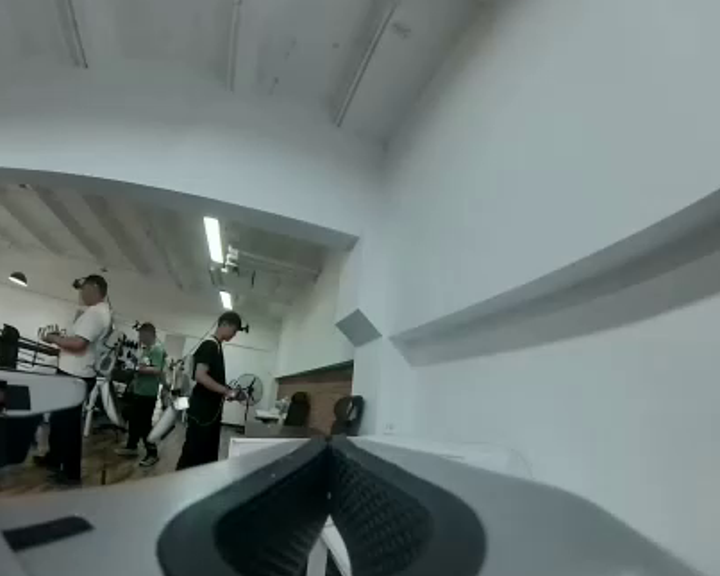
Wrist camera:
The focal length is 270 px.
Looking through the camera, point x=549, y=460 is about 0.64 meters away.
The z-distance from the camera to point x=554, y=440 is 0.65 meters.
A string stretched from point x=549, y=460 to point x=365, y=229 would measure 1.51 meters.
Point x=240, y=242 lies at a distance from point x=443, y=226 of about 3.31 meters.
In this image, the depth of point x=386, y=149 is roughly 2.12 meters.
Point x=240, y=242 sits 3.70 meters from the camera.
